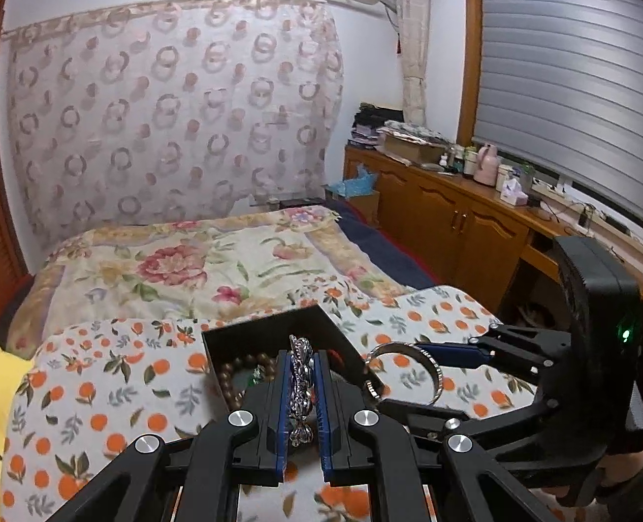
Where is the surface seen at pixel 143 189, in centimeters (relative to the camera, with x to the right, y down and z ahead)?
(-114.4, -48.6, 168.7)

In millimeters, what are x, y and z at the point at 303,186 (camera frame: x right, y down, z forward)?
(-129, -555, 2215)

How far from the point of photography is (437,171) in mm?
1650

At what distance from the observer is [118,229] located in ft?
3.70

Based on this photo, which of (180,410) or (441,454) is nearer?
(441,454)

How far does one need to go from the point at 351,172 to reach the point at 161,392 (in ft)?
7.20

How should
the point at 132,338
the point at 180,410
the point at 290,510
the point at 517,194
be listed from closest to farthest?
1. the point at 290,510
2. the point at 180,410
3. the point at 132,338
4. the point at 517,194

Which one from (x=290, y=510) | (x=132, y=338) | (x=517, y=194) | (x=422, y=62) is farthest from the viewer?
(x=422, y=62)

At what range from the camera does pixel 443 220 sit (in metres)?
1.57

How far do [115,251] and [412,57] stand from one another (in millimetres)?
2190

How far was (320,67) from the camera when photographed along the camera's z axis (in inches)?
72.29

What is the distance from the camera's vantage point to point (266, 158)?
200.7 centimetres

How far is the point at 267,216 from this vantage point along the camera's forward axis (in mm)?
1411

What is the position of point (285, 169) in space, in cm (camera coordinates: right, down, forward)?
(-25.2, -65.6, 210.0)

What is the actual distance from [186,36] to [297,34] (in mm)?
736

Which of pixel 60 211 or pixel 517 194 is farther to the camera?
pixel 60 211

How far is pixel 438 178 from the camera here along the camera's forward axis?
5.109 feet

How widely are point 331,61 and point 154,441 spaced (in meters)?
2.33

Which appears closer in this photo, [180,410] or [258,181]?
[180,410]

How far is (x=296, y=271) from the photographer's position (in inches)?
40.37

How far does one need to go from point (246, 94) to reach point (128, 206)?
1067 millimetres

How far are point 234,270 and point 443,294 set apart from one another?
0.72m

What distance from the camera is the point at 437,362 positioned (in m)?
0.21
